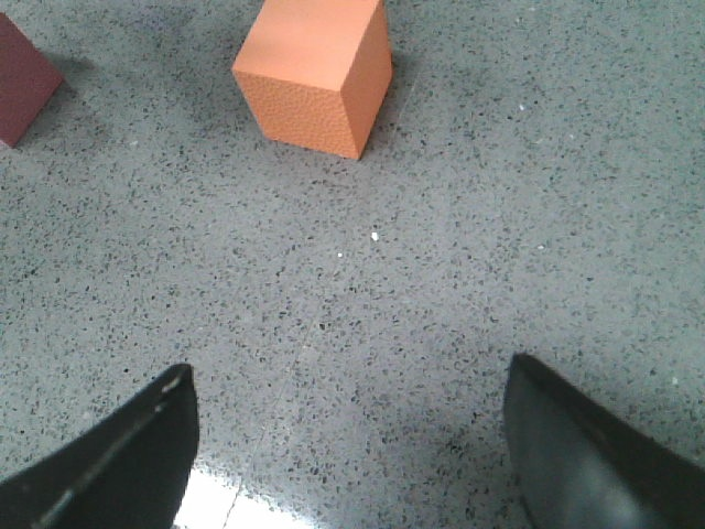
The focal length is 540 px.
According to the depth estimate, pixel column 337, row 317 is 27.3 cm from the camera.
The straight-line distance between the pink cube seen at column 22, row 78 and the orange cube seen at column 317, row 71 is 20.5 cm.
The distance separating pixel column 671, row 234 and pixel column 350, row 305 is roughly 15.9 cm.
